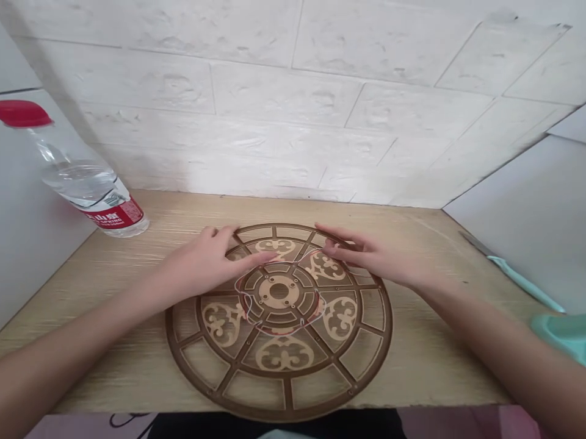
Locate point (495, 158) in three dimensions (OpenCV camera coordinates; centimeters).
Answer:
(37.8, -15.2, 40.3)

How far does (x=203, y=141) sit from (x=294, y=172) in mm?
177

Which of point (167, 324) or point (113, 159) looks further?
point (113, 159)

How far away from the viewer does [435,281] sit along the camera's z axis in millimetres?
215

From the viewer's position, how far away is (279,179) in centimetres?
40.0

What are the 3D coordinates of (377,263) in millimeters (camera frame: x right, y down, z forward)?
(96, 68, 233)

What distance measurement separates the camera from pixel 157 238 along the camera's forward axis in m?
0.294

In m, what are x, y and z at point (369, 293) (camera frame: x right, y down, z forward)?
(0.109, 0.142, 0.290)

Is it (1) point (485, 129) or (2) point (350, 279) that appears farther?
(1) point (485, 129)

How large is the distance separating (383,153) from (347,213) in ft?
0.539

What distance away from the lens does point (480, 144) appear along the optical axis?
37.4 cm

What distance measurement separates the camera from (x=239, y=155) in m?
0.342

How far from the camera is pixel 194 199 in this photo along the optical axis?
1.301ft

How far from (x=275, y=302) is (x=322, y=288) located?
0.063m

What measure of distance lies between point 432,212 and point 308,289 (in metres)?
0.433

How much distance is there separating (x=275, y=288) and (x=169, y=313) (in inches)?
5.00

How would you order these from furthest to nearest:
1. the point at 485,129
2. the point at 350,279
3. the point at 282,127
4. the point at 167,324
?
the point at 485,129, the point at 282,127, the point at 350,279, the point at 167,324

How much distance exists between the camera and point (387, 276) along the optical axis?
0.228 metres

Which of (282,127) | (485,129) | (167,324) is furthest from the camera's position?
(485,129)

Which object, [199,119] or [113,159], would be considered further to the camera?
[113,159]

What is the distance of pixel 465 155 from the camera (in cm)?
39.5

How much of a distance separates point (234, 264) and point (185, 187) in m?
0.303

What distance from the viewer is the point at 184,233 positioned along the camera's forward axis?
310 mm
